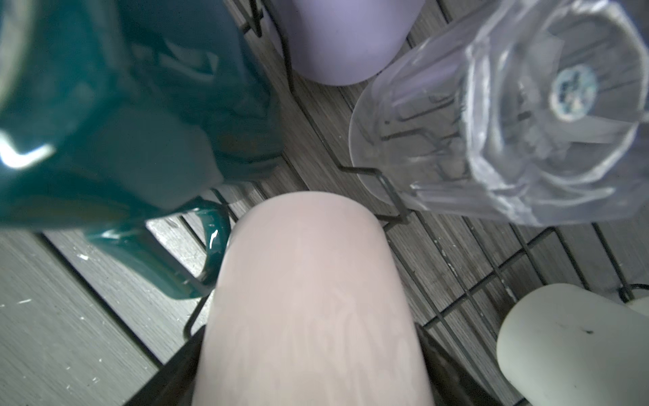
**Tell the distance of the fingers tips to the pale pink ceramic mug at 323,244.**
4.4 cm

